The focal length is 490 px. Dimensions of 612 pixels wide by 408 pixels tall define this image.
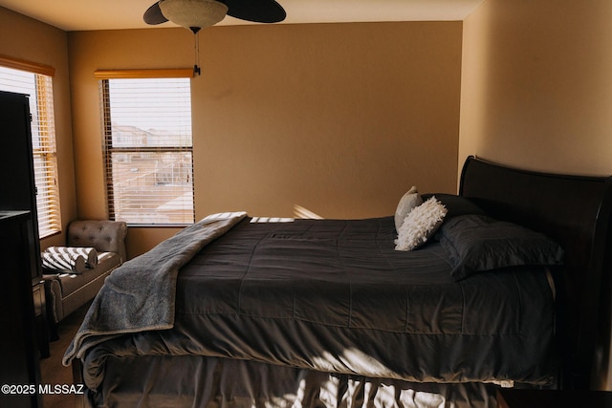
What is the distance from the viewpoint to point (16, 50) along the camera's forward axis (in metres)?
4.12

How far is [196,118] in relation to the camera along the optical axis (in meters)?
4.90

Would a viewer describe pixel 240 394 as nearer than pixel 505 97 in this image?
Yes

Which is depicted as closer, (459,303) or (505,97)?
(459,303)

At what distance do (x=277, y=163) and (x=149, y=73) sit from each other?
5.11ft

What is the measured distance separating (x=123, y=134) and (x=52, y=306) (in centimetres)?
214

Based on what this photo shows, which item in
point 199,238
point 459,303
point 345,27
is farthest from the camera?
point 345,27

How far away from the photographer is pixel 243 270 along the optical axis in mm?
2482

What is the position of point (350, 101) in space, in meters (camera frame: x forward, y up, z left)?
(4.75, 1.00, -0.44)

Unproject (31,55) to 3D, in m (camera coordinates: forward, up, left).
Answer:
(4.31, 1.32, 2.44)

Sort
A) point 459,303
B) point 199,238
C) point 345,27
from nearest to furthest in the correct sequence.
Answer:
1. point 459,303
2. point 199,238
3. point 345,27

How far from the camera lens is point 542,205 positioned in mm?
2436

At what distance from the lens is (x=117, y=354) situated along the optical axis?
2.24 m

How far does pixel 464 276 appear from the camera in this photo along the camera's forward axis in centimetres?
222

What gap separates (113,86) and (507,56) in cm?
374

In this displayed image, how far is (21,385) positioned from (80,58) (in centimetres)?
380

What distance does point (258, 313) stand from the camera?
2.21m

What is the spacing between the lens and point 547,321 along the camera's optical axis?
2088 mm

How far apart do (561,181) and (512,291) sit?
601 mm

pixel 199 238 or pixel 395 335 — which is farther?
pixel 199 238

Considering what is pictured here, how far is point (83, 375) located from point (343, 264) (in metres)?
1.37

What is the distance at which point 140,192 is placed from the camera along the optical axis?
16.7 ft

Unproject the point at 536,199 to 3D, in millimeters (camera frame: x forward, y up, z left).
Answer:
(2516, 25, -1197)
